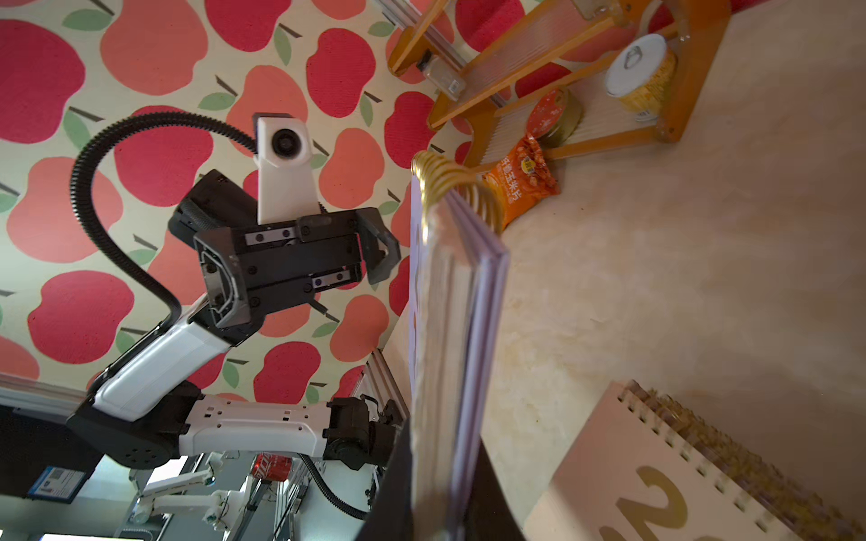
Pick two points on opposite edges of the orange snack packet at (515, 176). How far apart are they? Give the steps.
Physical size ~ 10.1 cm
Endpoints: (504, 158), (533, 206)
Size in pixels = sqrt((533 - 504)**2 + (206 - 158)**2) = 56 px
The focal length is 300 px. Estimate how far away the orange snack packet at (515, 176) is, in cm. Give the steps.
Depth = focal length * physical size / size in pixels = 300 * 10.1 / 56 = 54.1 cm
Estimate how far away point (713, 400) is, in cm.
25.0
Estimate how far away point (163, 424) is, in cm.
38.4
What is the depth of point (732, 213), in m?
0.294
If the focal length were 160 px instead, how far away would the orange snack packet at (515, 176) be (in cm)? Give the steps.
Depth = focal length * physical size / size in pixels = 160 * 10.1 / 56 = 28.9 cm
